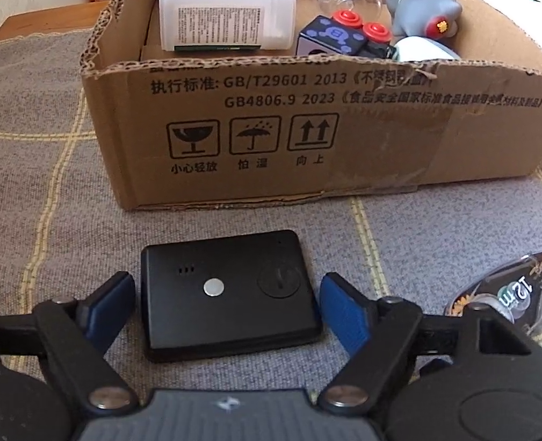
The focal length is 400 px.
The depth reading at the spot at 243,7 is 21.3 cm.
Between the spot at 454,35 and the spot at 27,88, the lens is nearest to the spot at 27,88.
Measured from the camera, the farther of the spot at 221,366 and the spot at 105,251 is the spot at 105,251.
